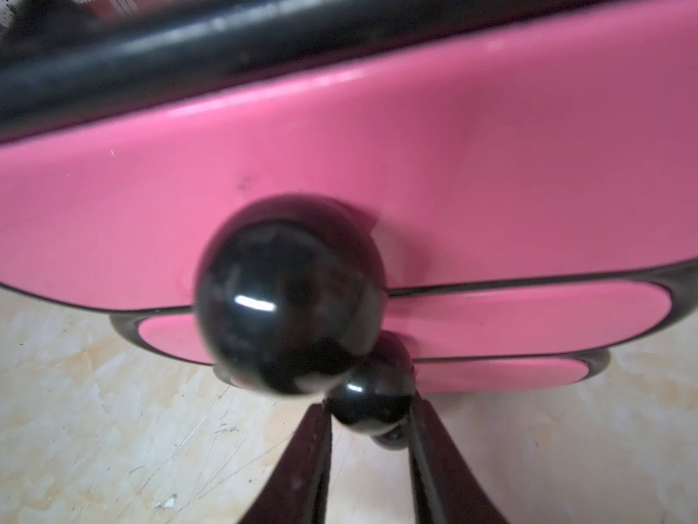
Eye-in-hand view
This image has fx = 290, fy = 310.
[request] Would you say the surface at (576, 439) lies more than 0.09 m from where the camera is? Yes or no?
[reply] yes
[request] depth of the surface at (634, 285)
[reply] Maybe 0.066 m.
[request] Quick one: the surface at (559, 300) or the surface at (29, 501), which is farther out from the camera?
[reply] The farther one is the surface at (29, 501).
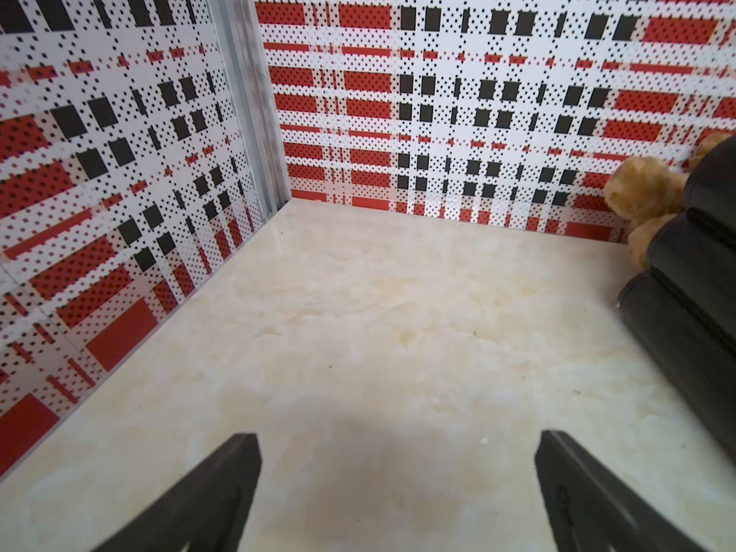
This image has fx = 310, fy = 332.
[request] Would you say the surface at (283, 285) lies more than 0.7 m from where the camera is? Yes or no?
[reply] no
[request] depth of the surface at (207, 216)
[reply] Maybe 0.445 m.
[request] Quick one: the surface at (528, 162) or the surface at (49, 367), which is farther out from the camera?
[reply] The farther one is the surface at (528, 162).
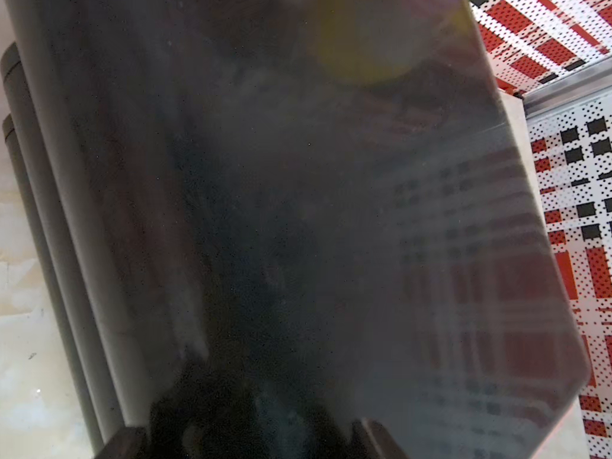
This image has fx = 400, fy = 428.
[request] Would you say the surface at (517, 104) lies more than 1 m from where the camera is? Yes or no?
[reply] no
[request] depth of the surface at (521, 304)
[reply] Maybe 0.176 m.
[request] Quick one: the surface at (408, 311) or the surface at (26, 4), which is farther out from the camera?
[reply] The farther one is the surface at (408, 311).
